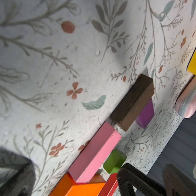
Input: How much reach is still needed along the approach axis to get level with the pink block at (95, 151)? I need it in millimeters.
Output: 31
